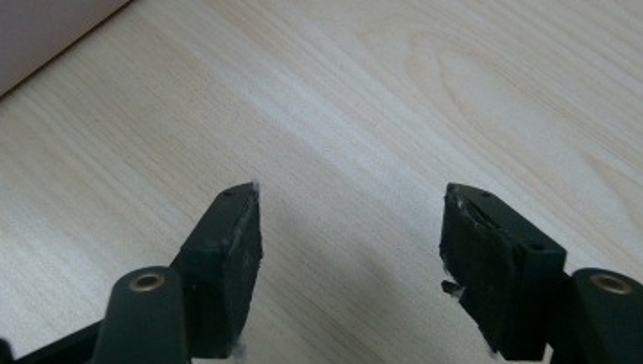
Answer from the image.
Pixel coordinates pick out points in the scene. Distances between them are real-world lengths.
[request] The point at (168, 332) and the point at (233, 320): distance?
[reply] 19 mm
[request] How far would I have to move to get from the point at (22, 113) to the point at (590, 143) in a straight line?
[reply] 206 mm
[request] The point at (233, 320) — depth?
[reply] 71 mm
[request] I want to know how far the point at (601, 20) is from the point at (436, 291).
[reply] 149 mm
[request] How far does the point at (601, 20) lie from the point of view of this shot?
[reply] 176 mm
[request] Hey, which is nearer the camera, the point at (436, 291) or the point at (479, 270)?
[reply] the point at (479, 270)
